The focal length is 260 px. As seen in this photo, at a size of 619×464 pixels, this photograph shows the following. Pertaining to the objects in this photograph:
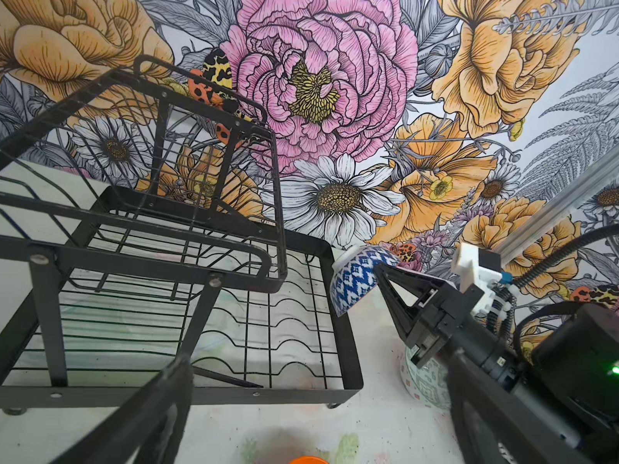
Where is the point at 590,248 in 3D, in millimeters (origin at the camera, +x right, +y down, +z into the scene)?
(699, 37, 611)

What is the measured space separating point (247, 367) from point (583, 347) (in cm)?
36.7

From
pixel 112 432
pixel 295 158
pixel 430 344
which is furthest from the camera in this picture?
pixel 295 158

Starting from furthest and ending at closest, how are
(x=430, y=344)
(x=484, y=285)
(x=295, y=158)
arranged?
(x=295, y=158) > (x=484, y=285) > (x=430, y=344)

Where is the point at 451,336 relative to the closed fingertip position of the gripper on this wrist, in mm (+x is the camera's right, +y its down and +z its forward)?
(132, 46, 150)

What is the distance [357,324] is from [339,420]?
17.8 cm

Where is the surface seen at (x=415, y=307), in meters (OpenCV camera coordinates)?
(0.113, 0.074, 0.273)

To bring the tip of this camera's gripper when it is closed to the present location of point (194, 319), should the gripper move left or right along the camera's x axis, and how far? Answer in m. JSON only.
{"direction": "left", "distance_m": 0.098}

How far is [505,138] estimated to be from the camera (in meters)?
0.55

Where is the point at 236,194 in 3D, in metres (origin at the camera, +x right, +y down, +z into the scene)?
(-0.161, -0.078, 0.583)

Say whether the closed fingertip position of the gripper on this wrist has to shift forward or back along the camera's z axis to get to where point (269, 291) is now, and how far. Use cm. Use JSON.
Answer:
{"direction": "forward", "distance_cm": 11.3}

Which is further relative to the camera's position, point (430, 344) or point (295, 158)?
point (295, 158)

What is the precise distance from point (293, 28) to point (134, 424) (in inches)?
18.75

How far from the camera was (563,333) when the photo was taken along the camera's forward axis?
19.4 cm

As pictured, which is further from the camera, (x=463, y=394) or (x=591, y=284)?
(x=591, y=284)

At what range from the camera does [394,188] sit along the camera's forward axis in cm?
61.1

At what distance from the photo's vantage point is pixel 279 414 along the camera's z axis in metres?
0.38

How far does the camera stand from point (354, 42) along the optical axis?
1.367ft

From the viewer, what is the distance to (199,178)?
21.70 inches

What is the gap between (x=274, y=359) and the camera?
40.8cm

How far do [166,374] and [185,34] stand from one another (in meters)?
0.47

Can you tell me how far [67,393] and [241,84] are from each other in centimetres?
43.4

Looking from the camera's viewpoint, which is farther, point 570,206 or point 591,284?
point 570,206

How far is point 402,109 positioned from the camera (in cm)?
49.3

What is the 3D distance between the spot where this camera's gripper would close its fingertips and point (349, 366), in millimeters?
366

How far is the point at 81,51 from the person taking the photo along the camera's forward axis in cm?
39.9

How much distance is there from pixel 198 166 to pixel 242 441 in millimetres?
441
